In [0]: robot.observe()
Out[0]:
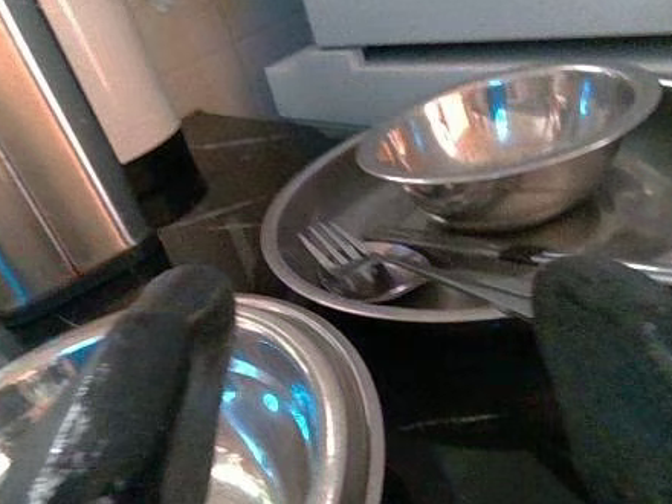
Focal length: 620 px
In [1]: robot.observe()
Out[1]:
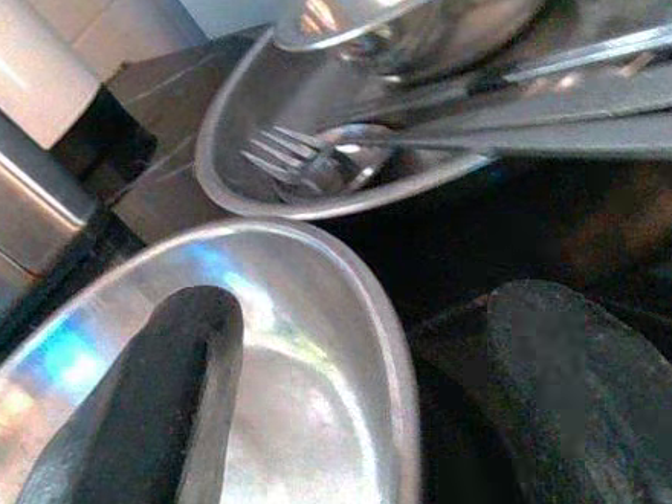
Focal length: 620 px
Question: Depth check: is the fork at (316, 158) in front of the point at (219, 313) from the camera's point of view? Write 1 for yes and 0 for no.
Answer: 0

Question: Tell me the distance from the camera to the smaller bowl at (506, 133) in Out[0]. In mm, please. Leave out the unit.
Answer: 290

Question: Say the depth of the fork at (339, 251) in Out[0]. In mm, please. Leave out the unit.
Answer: 271

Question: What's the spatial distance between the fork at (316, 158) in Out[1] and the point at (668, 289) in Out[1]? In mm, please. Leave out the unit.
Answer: 121

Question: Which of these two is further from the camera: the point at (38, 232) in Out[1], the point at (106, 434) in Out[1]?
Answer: point at (38, 232) in Out[1]

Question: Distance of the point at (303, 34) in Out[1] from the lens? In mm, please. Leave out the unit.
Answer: 232

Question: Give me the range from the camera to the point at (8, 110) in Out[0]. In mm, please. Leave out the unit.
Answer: 297

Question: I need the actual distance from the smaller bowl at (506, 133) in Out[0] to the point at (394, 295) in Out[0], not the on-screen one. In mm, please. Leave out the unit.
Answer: 110

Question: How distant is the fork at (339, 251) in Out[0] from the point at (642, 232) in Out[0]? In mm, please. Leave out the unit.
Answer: 119

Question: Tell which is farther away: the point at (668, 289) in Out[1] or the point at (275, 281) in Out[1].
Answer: point at (275, 281) in Out[1]

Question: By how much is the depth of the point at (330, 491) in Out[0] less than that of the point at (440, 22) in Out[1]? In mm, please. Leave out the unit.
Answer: 72

